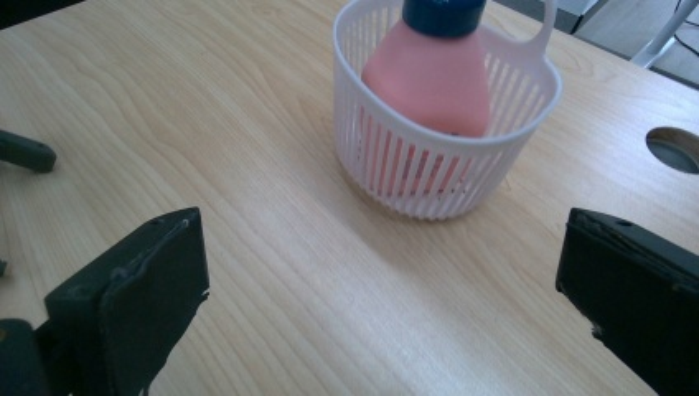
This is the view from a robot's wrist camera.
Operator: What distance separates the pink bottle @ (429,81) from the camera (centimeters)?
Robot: Roughly 18.2 centimeters.
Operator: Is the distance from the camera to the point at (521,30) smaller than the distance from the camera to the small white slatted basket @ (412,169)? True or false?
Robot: False.
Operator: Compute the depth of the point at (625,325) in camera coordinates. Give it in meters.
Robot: Roughly 0.072 meters.
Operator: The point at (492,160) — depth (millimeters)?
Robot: Roughly 177 millimeters.
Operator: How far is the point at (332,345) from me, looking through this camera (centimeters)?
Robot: Roughly 20.0 centimeters.
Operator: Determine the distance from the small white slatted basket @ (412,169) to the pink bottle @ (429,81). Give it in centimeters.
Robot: Roughly 4.5 centimeters.
